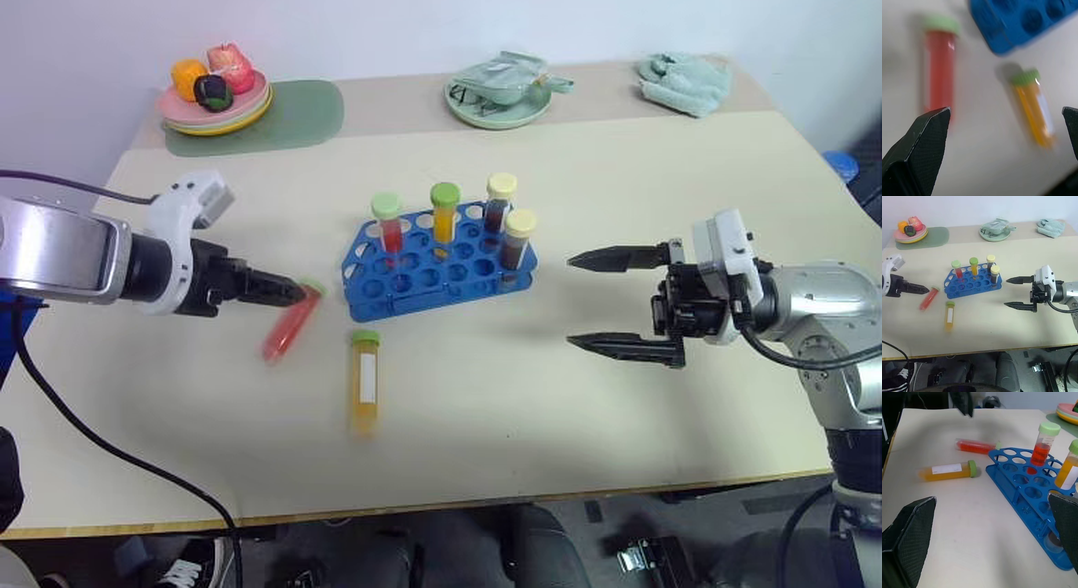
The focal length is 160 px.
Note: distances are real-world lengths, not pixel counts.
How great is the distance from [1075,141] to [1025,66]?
142 mm

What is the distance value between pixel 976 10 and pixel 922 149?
0.16 m

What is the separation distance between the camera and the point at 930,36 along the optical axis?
153 millimetres

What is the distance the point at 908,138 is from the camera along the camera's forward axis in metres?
0.07

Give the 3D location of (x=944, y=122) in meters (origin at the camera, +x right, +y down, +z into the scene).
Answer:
(-0.020, 0.014, 0.092)

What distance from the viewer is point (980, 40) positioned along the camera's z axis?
0.19 metres

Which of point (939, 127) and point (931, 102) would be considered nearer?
point (939, 127)

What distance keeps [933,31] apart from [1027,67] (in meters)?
0.12

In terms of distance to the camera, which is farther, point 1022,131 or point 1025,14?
point 1022,131

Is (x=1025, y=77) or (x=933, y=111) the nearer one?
(x=933, y=111)

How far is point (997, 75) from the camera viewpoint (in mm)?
199

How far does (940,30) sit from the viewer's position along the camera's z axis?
15.3cm

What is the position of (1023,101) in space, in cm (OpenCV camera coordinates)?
(5.4, 0.4, 19.6)

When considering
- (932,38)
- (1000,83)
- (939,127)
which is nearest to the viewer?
(939,127)

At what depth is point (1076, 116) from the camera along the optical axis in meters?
0.08

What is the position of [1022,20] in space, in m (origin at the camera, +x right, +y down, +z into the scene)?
(0.043, -0.079, 0.160)

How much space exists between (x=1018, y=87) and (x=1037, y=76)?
1.03 inches

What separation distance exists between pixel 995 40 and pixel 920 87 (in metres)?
0.10

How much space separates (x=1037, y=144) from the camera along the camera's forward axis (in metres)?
0.22

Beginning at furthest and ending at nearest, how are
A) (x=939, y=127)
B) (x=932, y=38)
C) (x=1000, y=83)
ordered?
(x=1000, y=83) > (x=932, y=38) > (x=939, y=127)

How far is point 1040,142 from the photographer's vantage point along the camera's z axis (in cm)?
20.5

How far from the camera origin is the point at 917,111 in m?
0.17

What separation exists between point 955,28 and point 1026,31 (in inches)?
2.81
